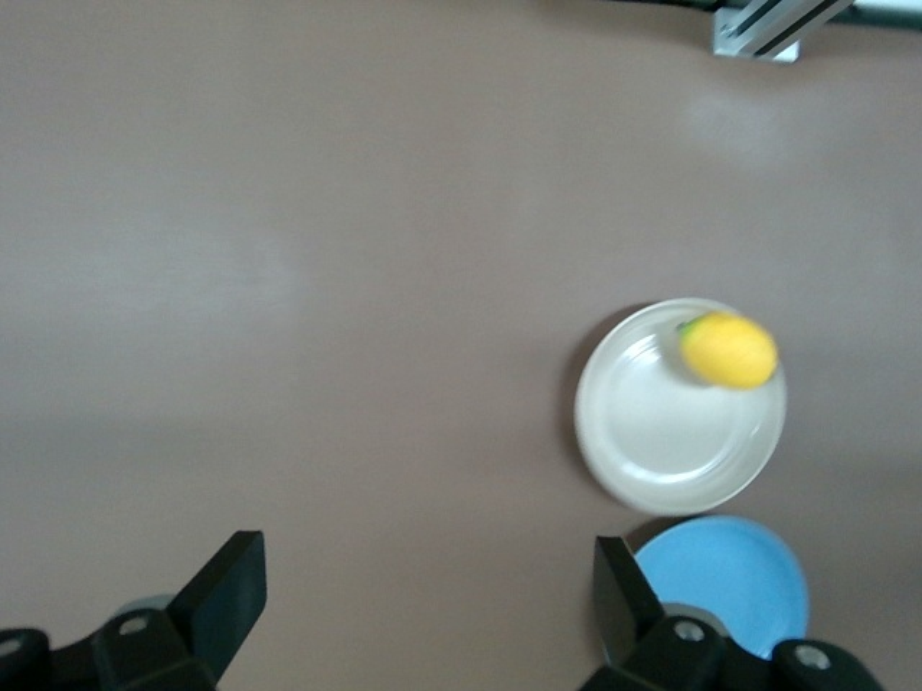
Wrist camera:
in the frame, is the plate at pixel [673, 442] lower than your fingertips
no
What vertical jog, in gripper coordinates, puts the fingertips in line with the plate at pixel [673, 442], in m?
0.055 meters down
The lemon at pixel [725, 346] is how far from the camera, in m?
0.471 meters
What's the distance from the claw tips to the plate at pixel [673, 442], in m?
0.415 meters
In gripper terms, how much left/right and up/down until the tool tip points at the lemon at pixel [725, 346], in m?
0.230 meters right, 0.040 meters up
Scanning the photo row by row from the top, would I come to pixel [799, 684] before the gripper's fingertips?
no
